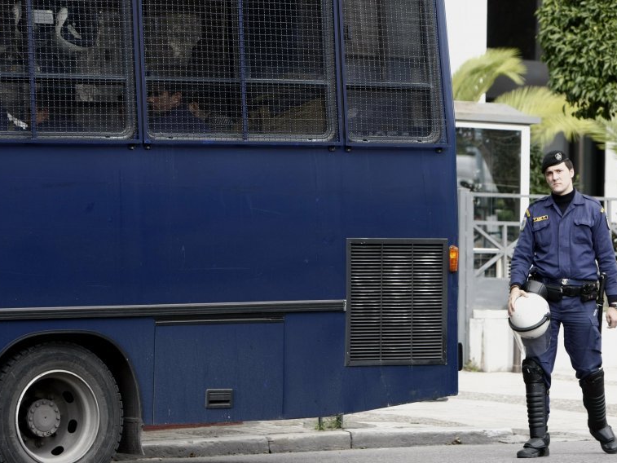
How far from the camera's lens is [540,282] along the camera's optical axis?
54.6ft

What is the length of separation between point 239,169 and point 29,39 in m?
1.52

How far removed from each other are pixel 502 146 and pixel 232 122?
64.6ft

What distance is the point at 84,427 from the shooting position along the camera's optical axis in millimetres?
14614

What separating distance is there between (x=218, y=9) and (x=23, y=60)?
1341 millimetres

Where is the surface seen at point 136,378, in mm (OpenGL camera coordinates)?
(-1000, -856, -14560)

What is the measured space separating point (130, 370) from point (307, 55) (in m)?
2.31

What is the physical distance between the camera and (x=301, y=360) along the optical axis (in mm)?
15234

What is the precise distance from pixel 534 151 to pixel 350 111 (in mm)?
25965

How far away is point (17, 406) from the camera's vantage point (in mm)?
14074

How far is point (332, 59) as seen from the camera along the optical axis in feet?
50.8

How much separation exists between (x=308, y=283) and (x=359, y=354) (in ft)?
2.10

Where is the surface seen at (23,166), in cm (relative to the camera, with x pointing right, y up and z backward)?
(-160, 36, -1400)

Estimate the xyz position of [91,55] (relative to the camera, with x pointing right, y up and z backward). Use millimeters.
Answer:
(-1256, 1023, -14505)

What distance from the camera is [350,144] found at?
50.5ft

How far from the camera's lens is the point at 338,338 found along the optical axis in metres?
15.4

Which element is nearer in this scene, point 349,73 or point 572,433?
point 349,73

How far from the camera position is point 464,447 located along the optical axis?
61.3 ft

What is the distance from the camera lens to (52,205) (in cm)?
1405

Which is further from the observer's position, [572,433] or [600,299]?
[572,433]
